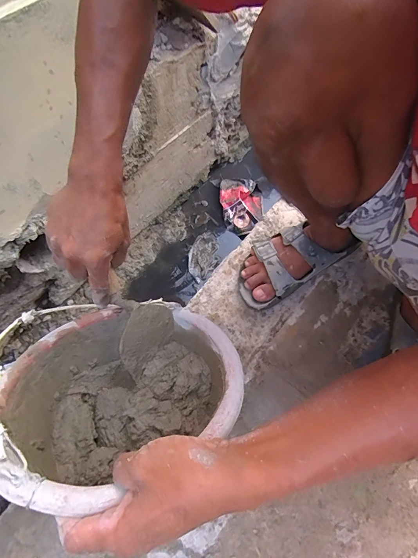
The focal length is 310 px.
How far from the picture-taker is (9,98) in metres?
0.42

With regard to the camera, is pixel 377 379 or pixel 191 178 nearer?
pixel 377 379

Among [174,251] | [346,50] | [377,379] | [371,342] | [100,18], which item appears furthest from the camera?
[174,251]

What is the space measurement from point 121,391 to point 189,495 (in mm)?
213

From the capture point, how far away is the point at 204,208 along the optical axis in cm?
105.5

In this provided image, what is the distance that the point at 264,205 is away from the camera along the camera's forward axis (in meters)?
1.06

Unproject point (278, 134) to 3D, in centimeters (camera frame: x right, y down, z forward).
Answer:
(5.2, -10.8, 23.7)

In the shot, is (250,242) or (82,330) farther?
(250,242)

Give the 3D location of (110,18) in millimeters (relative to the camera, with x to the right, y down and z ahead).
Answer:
(-93, -245, 296)

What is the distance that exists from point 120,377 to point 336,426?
30.8cm

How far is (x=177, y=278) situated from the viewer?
0.94m

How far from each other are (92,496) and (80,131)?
0.32m

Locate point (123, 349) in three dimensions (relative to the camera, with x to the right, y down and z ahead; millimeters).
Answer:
(-96, 79, 353)

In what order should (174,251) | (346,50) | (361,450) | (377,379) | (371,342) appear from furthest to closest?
(174,251) → (371,342) → (377,379) → (361,450) → (346,50)

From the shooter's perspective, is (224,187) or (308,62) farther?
(224,187)

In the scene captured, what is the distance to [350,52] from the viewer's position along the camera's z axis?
0.612 feet

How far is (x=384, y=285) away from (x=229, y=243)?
502 millimetres

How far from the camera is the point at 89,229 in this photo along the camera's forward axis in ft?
1.03

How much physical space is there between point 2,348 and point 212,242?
0.65 m

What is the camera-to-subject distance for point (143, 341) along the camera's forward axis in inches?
14.82

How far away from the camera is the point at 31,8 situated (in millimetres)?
388

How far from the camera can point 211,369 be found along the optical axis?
0.40 meters

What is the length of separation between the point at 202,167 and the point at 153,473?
0.96 metres
